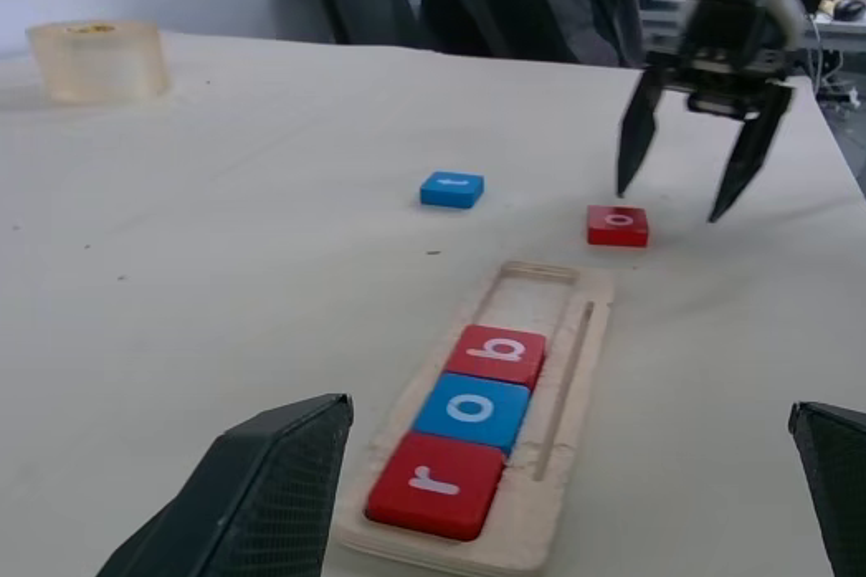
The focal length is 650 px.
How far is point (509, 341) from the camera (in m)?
0.232
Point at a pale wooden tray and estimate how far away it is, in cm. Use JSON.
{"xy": [562, 303], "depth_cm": 26.7}
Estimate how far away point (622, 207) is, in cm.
34.7
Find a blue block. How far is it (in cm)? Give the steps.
Location: (466, 409)
Opposite edges: (429, 398), (519, 421)
Apparent span = sqrt((519 - 429)^2 + (421 - 398)^2) = 93 px
Physical span: about 2.9 cm
Depth = focal length * physical span / apparent span = 650 * 2.9 / 93 = 20.3 cm
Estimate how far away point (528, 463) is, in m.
0.185
